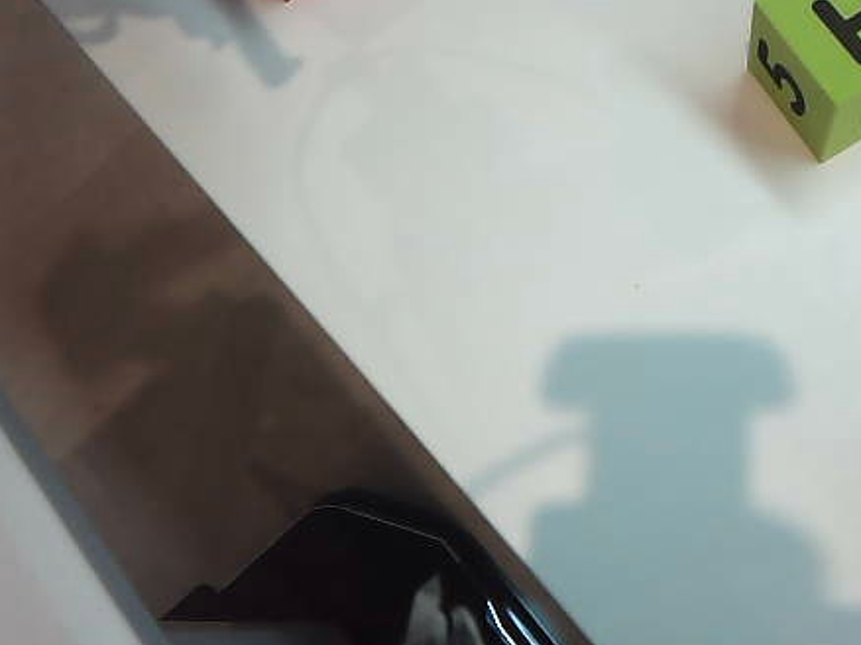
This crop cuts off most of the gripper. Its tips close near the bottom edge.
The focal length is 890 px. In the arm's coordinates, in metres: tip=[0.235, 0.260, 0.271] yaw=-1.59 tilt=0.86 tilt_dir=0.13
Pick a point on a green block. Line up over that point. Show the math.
Green block: at (854, 36)
Spot straight below the gripper: (623, 593)
Offset right in the picture ≈ 0.086 m
Offset up in the picture ≈ 0.187 m
Picture right, in the arm's axes = (cos(yaw), sin(yaw)) = (cos(-1.59), sin(-1.59)) = (-0.019, -1.000)
Picture up, in the arm's axes = (-sin(yaw), cos(yaw)) = (1.000, -0.019)
Move = offset right * picture right + offset up * picture up = 0.086 * (-0.019, -1.000) + 0.187 * (1.000, -0.019) = (0.185, -0.090) m
New position = tip + move = (0.235, 0.260) + (0.185, -0.090) = (0.420, 0.170) m
Length of the move = sqrt(0.185^2 + (-0.090)^2) = 0.206 m
Already lined up (within 0.02 m)? 0.206 >= 0.02, so no
